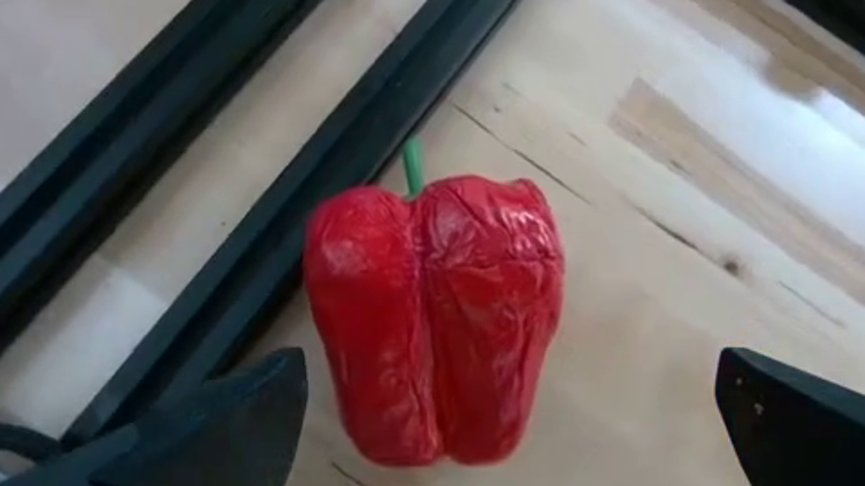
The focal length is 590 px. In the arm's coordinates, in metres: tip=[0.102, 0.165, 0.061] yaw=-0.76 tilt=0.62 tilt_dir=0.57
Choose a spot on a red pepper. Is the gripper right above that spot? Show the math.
Red pepper: at (435, 315)
Where the gripper would land: (488, 388)
Gap right in the image ≈ -0.014 m
Gap up in the image ≈ 0.016 m
Image right, in the arm's axes = (cos(yaw), sin(yaw)) = (cos(-0.76), sin(-0.76)) = (0.725, -0.689)
Image up, in the arm's axes = (-sin(yaw), cos(yaw)) = (0.689, 0.725)
Move = gap right × image right + gap up × image up = -0.014 × (0.725, -0.689) + 0.016 × (0.689, 0.725) = (0.001, 0.021) m
New position = tip + move = (0.102, 0.165) + (0.001, 0.021) = (0.103, 0.186) m
Length of the move = √(0.001² + 0.021²) = 0.021 m
Lined up (within 0.02 m)? 0.021 ≥ 0.02, so no
